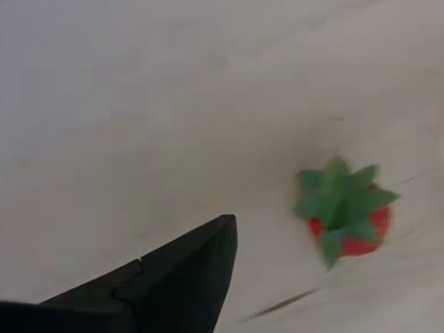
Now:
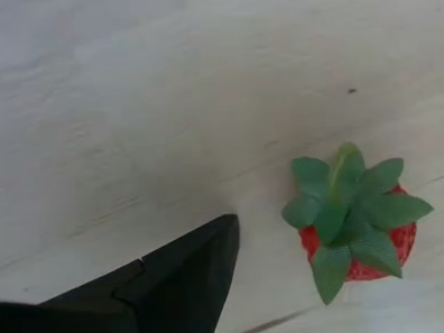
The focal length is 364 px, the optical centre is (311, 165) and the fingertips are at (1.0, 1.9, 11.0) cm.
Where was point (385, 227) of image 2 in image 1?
[366, 213]
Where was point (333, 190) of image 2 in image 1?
[328, 190]
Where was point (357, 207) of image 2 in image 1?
[346, 202]
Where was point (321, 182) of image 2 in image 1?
[319, 186]
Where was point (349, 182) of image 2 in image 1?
[339, 184]
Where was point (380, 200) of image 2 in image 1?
[361, 195]
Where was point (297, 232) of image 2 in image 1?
[305, 224]
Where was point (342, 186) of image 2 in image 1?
[335, 188]
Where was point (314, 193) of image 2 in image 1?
[315, 194]
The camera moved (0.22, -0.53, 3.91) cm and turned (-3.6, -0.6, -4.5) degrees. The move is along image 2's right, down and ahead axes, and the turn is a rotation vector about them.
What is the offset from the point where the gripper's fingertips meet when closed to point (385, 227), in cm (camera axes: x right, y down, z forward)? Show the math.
Match in image 1: (366, 213)
Lens distortion: small
Corrected for the turn = (366, 213) rotated by (3.6, 0.6, 4.5) degrees = (366, 194)
Shift in y = 194 - 227 = -33 px
Pixels from centre = 194 - 165 = 29 px
Depth = (focal length * move down - pixels from centre * move ahead) / shift = (364 * (-0.53) - 29 * 3.91) / (-33) = (-192.92 - 113.39) / (-33) = -306.31 / (-33) = 9.3 cm
Right of the camera = (x - centre x) * depth / focal length = (385 - 311) * 9.3 / 364 = 1.9 cm
Down from the camera = (y - centre y) * depth / focal length = (227 - 165) * 9.3 / 364 = 1.6 cm
Offset = (right, down, depth) - fingertips = (1.9, 1.6, 9.3) - (1.0, 1.9, 11.0) = (0.9, -0.3, -1.7) cm
If I closed now, would that point be between the fingertips? yes
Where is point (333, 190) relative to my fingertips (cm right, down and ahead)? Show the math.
Match in image 1: (328, 190)
Lens distortion: small
Corrected for the turn = (328, 190) rotated by (3.6, 0.6, 4.5) degrees = (331, 169)
Shift in y = 169 - 190 = -21 px
Pixels from centre = 169 - 165 = 4 px
Depth = (focal length * move down - pixels from centre * move ahead) / shift = (364 * (-0.53) - 4 * 3.91) / (-21) = (-192.92 - 15.64) / (-21) = -208.56 / (-21) = 9.9 cm
Right of the camera = (x - centre x) * depth / focal length = (333 - 311) * 9.9 / 364 = 0.6 cm
Down from the camera = (y - centre y) * depth / focal length = (190 - 165) * 9.9 / 364 = 0.7 cm
Offset = (right, down, depth) - fingertips = (0.6, 0.7, 9.9) - (1.0, 1.9, 11.0) = (-0.4, -1.2, -1.1) cm
If I closed now, would that point be between the fingertips? maybe
